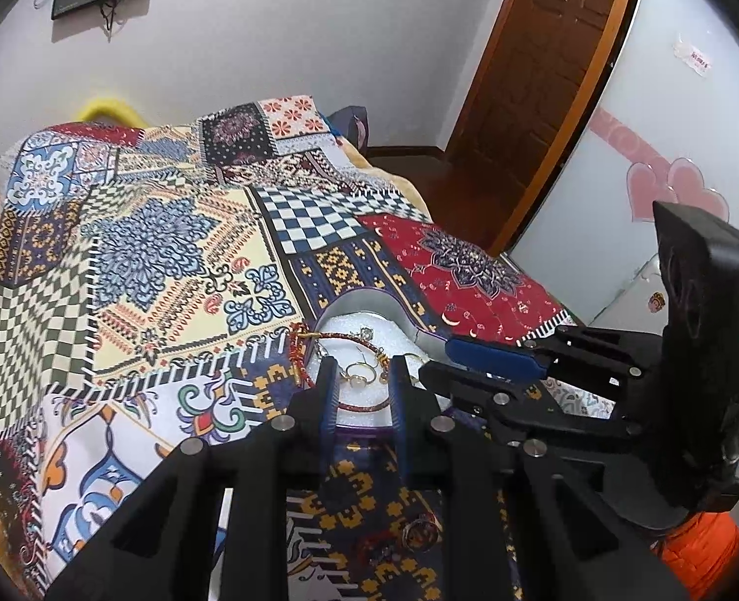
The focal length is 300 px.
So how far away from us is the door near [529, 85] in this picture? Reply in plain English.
The estimated depth of the door near [529, 85] from the camera is 124.4 cm.
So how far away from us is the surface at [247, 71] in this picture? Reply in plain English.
The estimated depth of the surface at [247, 71] from the camera is 93.0 cm.
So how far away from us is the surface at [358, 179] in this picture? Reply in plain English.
The estimated depth of the surface at [358, 179] from the camera is 48.6 cm.
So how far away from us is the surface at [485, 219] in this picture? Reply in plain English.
The estimated depth of the surface at [485, 219] from the camera is 167.3 cm.
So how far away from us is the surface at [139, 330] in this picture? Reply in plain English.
The estimated depth of the surface at [139, 330] from the camera is 17.1 cm.
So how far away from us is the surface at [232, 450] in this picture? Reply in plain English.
The estimated depth of the surface at [232, 450] from the camera is 6.8 cm.
